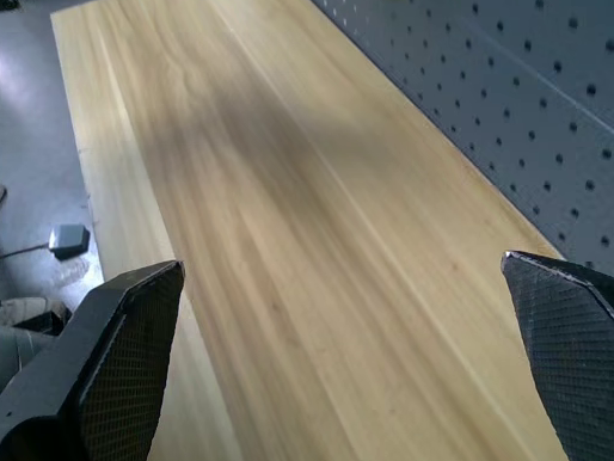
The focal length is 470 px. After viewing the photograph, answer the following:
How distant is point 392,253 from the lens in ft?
1.058

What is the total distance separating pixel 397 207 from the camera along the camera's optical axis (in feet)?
1.136

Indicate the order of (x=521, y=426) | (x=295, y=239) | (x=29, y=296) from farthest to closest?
1. (x=29, y=296)
2. (x=295, y=239)
3. (x=521, y=426)

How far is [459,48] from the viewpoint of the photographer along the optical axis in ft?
1.180

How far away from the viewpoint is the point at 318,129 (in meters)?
0.405

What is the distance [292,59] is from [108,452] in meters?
0.454

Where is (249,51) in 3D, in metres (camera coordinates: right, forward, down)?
(-0.059, 0.486, -0.184)

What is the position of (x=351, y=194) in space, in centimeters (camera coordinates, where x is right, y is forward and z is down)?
(3.4, 35.8, -2.8)

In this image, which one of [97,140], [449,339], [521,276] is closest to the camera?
[521,276]

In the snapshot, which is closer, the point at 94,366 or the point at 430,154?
the point at 94,366

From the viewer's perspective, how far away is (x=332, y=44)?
0.476 meters

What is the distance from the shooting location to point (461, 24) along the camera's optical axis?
34.3cm

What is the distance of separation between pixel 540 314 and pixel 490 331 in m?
0.208

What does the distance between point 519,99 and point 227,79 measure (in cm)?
26.9

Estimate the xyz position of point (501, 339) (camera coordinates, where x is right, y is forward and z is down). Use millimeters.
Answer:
(115, 277, 65)

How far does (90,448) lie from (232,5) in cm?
57.4

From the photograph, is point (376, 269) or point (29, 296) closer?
point (376, 269)

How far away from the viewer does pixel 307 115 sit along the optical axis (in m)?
0.417

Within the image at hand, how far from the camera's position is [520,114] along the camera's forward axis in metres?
0.326

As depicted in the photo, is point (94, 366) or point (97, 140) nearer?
point (94, 366)

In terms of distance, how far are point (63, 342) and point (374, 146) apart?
0.342 meters

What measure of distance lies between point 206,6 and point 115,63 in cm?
13.2

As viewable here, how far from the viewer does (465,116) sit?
38.8 cm
